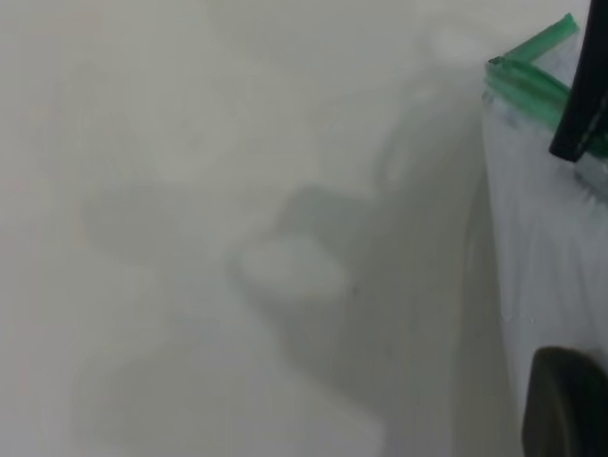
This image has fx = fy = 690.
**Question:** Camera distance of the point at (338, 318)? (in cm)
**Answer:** ~29.9cm

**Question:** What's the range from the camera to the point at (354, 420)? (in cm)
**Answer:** ~27.3cm

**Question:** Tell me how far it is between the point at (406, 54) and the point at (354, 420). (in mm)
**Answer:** ~220mm

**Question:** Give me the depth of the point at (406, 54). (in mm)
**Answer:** ~399mm

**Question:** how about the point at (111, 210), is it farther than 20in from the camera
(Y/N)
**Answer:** N

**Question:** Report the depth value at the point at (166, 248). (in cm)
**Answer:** ~31.6cm

